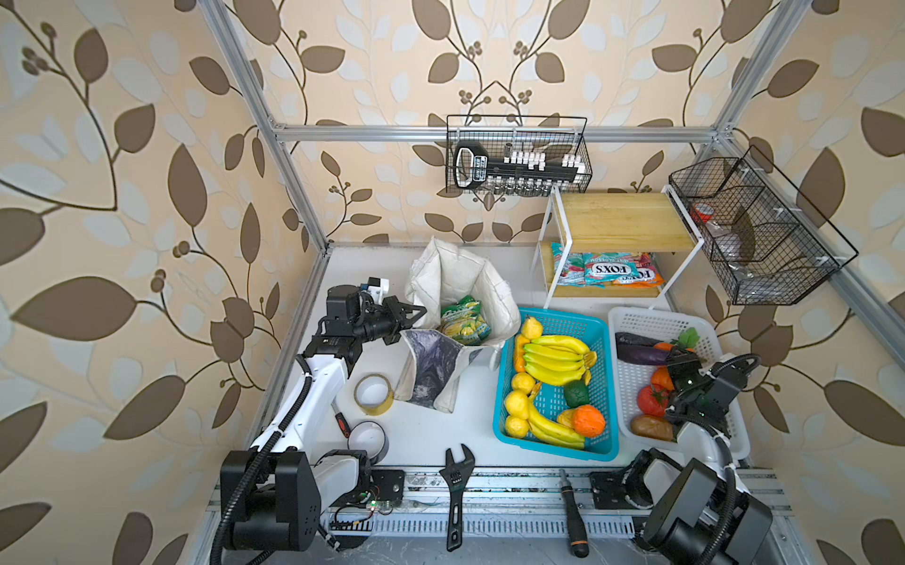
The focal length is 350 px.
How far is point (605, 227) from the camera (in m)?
0.810
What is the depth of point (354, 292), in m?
0.650
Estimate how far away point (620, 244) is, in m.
0.773
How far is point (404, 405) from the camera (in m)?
0.874
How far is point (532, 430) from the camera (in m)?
0.806
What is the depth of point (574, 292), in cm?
89.4
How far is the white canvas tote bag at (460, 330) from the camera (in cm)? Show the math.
Actual span ≈ 40.2 cm
Opposite edges: (452, 409), (467, 250)
Apparent span = √((467 - 452)² + (409 - 250)²) = 160 px
Depth = focal length · actual span / apparent span = 350 · 40.2 / 160 = 87.9 cm
